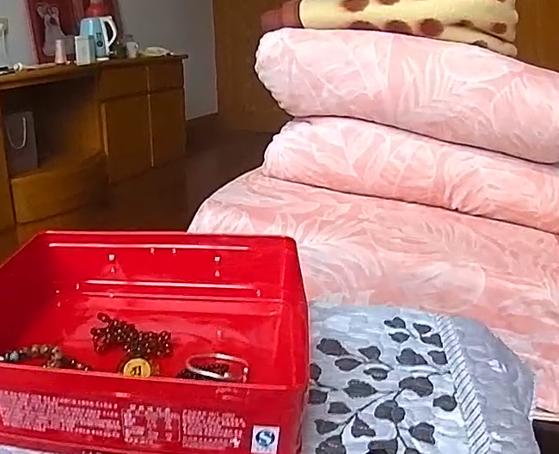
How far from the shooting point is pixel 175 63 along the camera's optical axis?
2.93 m

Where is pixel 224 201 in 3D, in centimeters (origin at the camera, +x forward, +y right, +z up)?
(97.7, -10.0, 4.7)

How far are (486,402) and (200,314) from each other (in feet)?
0.87

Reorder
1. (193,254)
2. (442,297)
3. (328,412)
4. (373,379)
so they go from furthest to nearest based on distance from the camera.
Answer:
(442,297) → (193,254) → (373,379) → (328,412)

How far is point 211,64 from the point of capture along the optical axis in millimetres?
4282

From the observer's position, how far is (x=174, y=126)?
3.02 m

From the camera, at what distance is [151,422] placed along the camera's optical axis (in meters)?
0.28

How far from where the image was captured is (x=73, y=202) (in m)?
2.16

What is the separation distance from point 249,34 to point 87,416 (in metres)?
4.20

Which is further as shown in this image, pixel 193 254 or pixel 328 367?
pixel 193 254

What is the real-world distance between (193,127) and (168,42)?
71.9 cm

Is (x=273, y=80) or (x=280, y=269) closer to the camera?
(x=280, y=269)

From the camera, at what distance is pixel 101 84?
2327mm

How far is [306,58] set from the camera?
997 mm

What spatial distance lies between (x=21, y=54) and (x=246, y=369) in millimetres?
2540

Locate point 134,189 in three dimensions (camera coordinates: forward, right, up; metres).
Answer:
(2.546, -0.707, 0.192)

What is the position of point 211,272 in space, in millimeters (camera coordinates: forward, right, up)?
(499, -64, -43)

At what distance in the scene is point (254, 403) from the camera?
0.912 feet

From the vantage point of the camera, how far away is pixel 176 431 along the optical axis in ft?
0.93

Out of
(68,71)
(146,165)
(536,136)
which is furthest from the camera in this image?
(146,165)

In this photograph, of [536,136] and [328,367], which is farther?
[536,136]

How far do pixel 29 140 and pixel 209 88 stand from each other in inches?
98.10

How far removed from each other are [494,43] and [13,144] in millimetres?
1760
